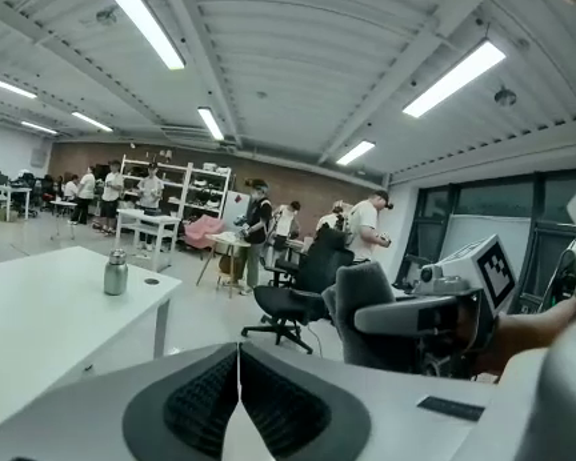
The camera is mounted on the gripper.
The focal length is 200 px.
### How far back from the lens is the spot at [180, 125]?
About 4.02 metres.

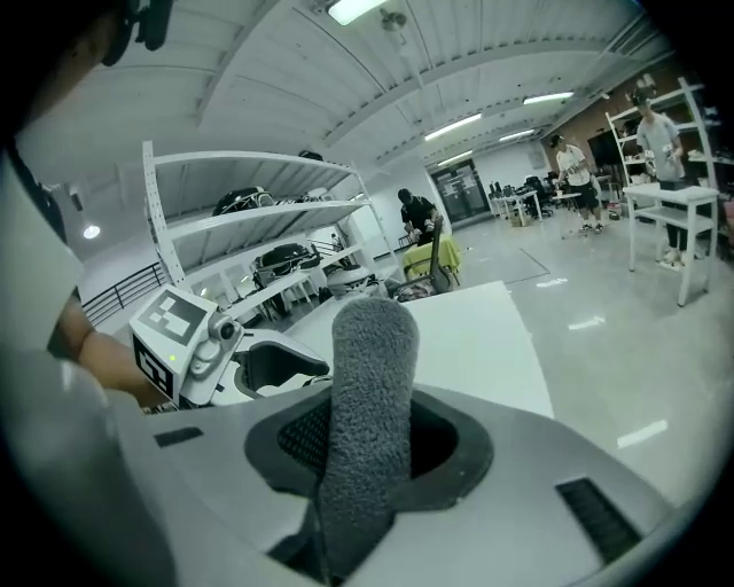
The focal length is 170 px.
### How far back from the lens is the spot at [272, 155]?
About 0.90 metres.

